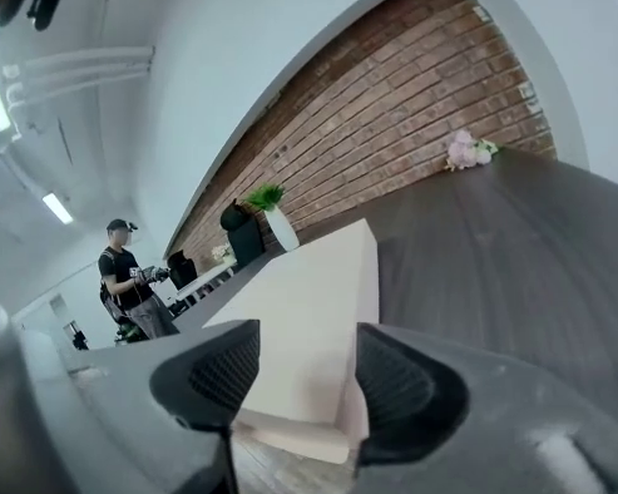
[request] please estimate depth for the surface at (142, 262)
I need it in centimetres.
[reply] 361.7 centimetres
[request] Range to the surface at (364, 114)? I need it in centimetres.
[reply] 66.0 centimetres
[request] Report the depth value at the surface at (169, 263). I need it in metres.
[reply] 2.193 metres
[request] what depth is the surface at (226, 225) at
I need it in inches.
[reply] 55.0 inches
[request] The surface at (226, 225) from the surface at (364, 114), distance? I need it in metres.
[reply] 1.205 metres
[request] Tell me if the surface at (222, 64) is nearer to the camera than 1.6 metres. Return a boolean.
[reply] True
